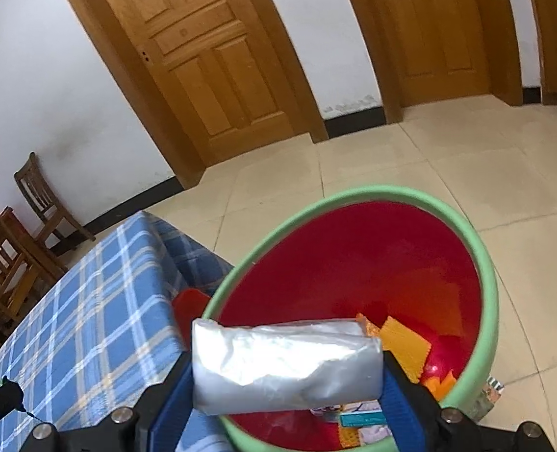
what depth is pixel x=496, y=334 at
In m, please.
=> 0.13
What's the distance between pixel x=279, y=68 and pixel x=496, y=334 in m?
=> 1.80
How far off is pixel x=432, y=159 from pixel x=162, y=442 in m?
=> 1.40
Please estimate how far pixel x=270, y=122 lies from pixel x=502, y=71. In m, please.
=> 1.57
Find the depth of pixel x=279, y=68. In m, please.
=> 1.62
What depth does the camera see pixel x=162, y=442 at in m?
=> 0.06
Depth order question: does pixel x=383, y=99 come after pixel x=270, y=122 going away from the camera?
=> no
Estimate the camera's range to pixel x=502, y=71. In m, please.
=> 1.32
